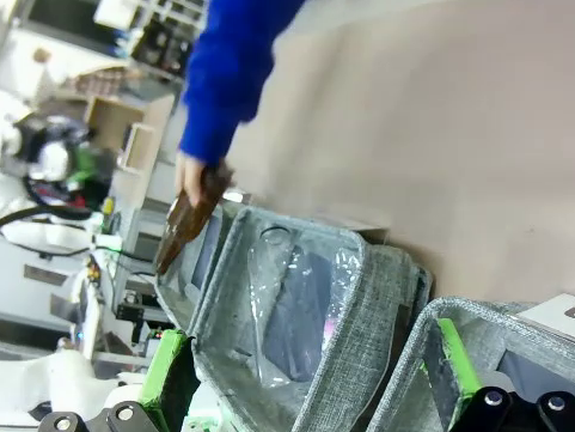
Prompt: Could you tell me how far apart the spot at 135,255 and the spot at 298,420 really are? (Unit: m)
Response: My estimate is 2.053 m.

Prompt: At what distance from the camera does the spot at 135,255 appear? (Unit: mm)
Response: It's 2226 mm away.

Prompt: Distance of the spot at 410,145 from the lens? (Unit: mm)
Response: It's roughly 470 mm from the lens.

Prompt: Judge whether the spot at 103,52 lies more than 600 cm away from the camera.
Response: nope

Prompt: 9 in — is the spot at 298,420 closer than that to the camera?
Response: nope

